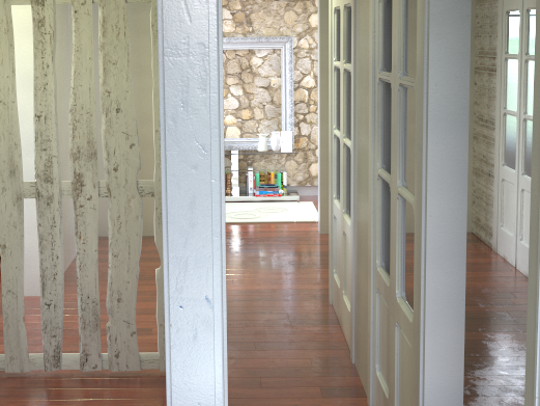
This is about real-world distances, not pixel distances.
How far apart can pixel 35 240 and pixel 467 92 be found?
4.08 meters

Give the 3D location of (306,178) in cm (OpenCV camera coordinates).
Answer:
(41, -29, 1047)

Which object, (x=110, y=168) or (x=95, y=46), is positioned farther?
(x=95, y=46)

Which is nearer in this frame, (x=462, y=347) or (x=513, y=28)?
(x=462, y=347)

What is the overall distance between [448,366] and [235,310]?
9.78ft

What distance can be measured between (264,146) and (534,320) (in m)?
8.10

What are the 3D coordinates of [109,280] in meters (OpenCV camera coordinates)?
(-0.86, 0.42, 4.90)

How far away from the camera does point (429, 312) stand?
3241mm

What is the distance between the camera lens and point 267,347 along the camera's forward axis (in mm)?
5427

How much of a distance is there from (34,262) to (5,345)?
1561 millimetres

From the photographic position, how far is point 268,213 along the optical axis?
946cm

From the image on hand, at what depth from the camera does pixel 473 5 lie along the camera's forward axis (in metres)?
8.20

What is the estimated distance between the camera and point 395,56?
3711mm

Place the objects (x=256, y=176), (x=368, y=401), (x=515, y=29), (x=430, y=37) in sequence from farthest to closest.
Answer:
(x=256, y=176) → (x=515, y=29) → (x=368, y=401) → (x=430, y=37)

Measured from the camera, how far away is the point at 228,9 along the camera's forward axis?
10093 mm

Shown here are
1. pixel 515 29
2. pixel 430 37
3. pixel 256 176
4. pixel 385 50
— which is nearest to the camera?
pixel 430 37

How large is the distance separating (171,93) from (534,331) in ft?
3.14

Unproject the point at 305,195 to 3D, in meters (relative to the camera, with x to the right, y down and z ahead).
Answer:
(0.40, -0.09, 10.52)

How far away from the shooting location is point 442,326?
3253 mm

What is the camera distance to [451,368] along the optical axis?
3.28m

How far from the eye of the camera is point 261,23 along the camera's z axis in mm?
10133

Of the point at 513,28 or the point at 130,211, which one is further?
the point at 513,28

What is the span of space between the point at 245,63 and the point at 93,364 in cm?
582
